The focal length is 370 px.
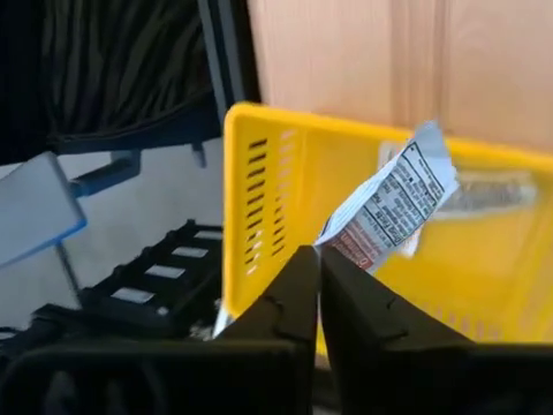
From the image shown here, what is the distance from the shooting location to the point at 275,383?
35 millimetres

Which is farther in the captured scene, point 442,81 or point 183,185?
point 183,185

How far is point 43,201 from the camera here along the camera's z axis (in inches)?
18.21

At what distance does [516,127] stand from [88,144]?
0.595 m

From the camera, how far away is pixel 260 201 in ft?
0.623

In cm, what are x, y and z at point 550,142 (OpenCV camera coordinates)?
(11.8, -2.8, 15.8)

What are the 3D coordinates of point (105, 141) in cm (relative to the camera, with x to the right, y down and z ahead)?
(-26.8, -10.4, 59.1)

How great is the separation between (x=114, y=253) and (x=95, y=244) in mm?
108

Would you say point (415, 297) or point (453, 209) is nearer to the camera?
point (453, 209)

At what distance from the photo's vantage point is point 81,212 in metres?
0.462

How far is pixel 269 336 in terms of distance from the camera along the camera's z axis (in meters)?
0.060

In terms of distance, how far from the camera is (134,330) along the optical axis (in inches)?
13.39

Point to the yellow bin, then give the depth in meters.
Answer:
(263, 185), 0.188 meters

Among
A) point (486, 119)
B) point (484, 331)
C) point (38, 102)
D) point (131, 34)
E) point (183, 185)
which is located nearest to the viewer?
point (486, 119)

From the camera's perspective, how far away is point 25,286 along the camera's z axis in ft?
6.610

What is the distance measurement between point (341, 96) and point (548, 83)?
3.48 inches

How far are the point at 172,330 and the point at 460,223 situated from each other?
0.824 ft

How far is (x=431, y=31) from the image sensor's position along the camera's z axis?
0.162m
